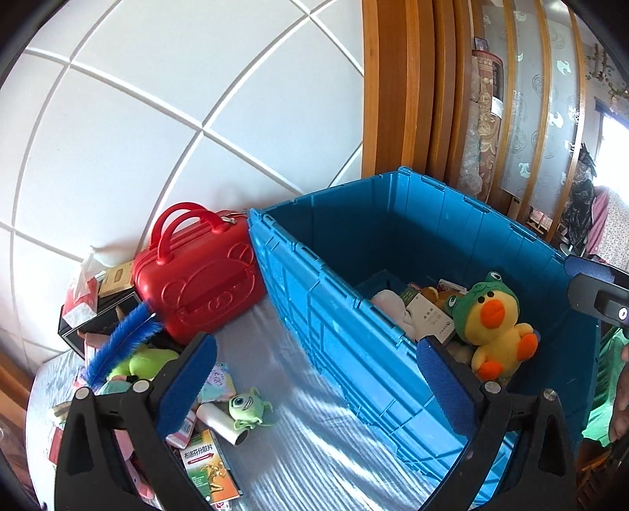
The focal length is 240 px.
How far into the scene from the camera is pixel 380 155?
56.6 centimetres

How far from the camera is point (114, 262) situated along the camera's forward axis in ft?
1.411

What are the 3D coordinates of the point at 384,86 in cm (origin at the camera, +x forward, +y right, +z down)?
(44.6, 16.9, -43.4)

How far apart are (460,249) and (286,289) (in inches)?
14.56

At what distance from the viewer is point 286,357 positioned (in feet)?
1.516

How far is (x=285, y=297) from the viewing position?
0.340m

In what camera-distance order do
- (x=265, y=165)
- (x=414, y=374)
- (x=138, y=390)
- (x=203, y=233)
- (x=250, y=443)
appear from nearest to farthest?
(x=138, y=390) < (x=414, y=374) < (x=250, y=443) < (x=203, y=233) < (x=265, y=165)

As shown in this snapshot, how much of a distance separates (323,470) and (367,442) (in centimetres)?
9.0

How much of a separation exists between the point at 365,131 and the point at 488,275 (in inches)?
17.78

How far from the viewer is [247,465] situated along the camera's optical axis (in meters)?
0.292

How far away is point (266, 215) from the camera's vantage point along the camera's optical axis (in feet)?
1.081

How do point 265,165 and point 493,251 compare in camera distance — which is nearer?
point 493,251

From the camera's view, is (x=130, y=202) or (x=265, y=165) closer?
(x=130, y=202)

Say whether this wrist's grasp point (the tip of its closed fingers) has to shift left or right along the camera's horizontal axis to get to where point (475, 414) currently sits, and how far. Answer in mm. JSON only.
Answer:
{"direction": "right", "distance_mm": 57}

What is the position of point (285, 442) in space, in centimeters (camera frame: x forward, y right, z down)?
(33.1, -4.8, 29.7)

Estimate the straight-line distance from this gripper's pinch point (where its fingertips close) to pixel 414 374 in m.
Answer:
0.103

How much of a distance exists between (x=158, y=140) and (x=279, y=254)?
1.207ft

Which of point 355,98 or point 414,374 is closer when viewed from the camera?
point 414,374

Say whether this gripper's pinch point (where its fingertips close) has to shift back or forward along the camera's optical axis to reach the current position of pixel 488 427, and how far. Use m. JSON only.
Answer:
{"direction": "back", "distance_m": 0.083}

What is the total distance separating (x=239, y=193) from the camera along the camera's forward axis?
0.537 meters

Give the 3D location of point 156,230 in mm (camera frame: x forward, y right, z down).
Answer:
(390, -302, -70)

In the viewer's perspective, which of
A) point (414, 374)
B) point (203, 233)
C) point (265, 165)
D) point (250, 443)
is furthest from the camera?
point (265, 165)

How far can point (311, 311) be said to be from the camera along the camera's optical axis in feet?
0.879

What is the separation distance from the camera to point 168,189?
0.434m

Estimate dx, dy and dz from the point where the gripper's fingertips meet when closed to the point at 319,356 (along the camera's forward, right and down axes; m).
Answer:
(0.215, 0.009, 0.098)

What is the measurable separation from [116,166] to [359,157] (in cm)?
63.6

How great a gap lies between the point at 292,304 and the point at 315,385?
197 millimetres
